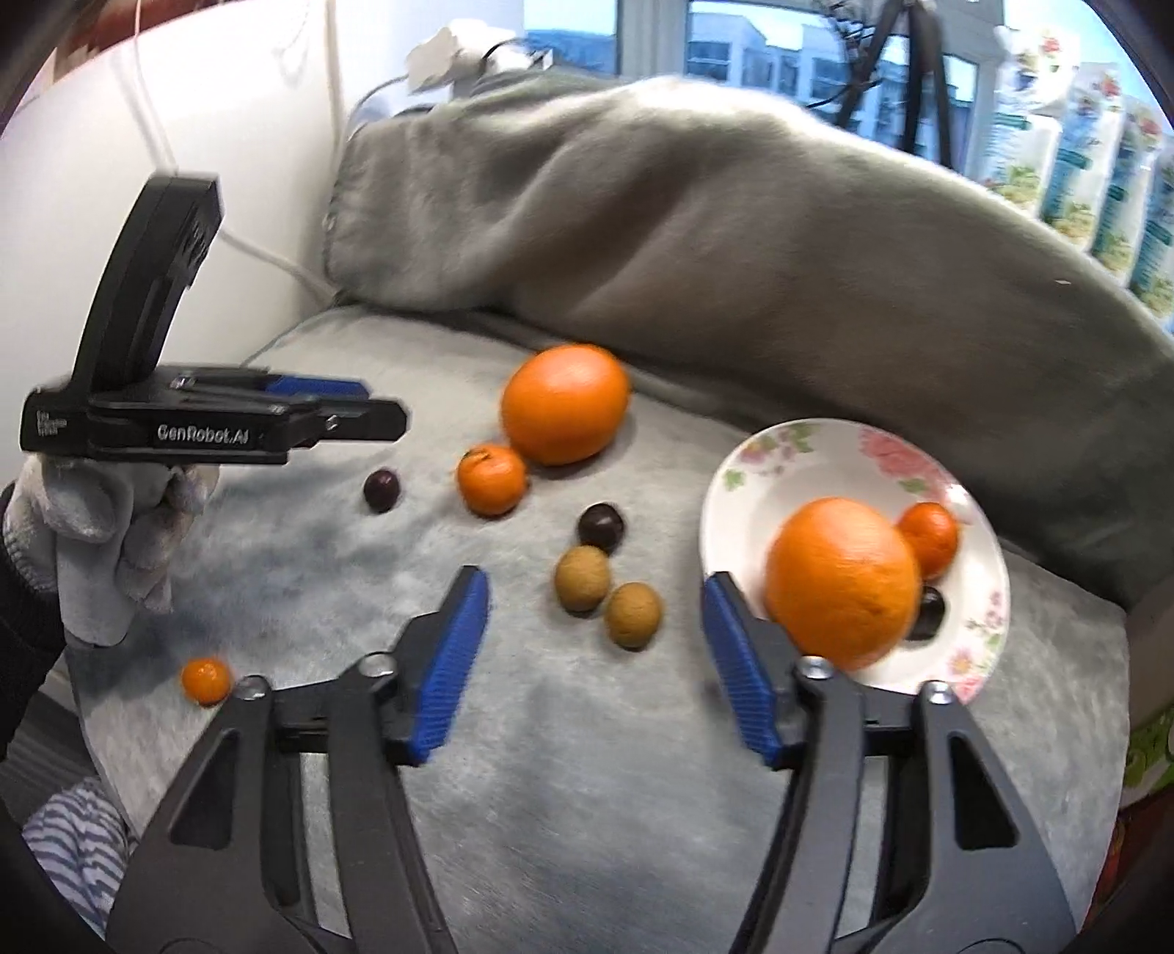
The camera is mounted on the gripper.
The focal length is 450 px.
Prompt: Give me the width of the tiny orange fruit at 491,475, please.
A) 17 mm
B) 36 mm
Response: B)

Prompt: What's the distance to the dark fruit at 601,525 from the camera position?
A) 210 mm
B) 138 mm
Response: A)

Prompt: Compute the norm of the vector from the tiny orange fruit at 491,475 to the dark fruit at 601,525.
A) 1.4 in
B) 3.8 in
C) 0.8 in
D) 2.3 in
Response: D)

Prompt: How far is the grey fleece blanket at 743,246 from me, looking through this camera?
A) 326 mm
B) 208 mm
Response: B)

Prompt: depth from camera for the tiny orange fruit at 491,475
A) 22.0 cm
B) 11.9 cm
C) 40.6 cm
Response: A)

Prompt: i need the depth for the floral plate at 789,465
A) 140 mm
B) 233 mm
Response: B)

